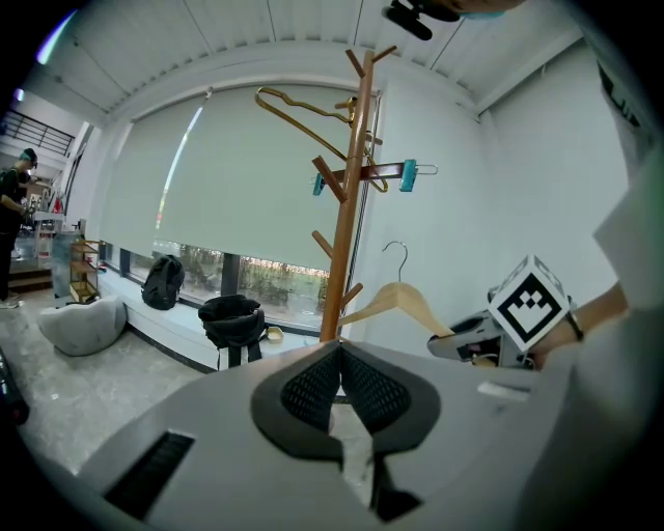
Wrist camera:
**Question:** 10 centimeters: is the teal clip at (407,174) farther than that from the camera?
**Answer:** Yes.

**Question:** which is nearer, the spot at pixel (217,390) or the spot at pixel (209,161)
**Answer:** The spot at pixel (217,390).

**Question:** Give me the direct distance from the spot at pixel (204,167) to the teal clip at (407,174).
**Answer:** ~154 centimeters.

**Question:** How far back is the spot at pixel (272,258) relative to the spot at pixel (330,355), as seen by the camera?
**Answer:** ~95 centimeters.

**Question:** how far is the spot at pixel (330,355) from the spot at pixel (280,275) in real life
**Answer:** ~120 centimeters.

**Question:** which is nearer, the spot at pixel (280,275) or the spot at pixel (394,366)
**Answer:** The spot at pixel (394,366).

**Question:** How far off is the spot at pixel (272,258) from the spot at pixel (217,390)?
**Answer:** ~106 centimeters.

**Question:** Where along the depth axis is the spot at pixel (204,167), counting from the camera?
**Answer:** ~96 centimeters.

